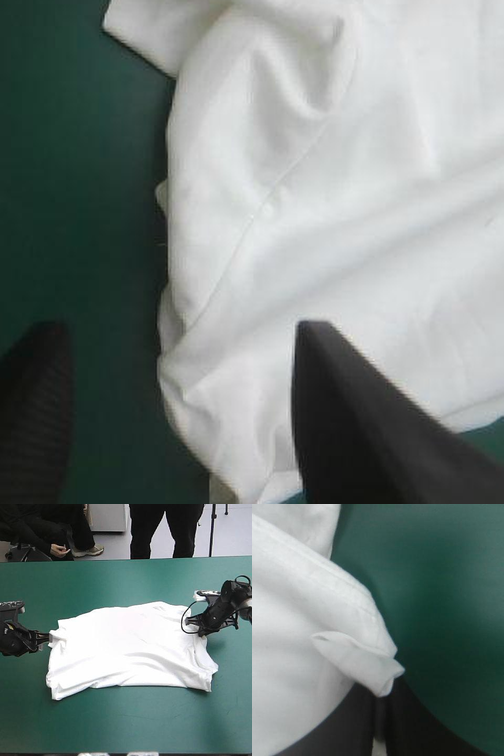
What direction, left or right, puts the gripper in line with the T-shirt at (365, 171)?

right

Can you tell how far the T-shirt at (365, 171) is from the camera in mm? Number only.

252

